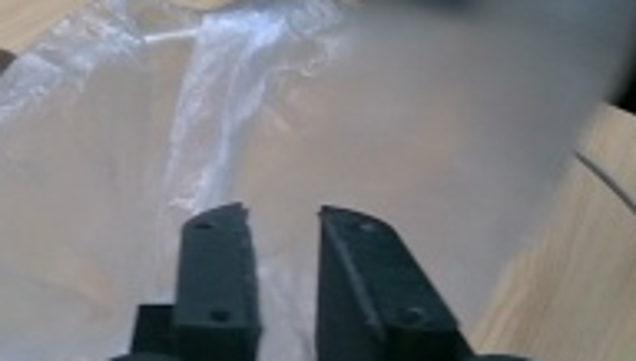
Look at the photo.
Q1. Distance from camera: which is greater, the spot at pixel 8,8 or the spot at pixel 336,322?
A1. the spot at pixel 8,8

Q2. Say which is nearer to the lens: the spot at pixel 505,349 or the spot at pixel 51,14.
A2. the spot at pixel 505,349

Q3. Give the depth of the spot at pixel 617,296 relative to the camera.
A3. 38.9 cm

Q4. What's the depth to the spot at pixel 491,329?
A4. 35.4 cm

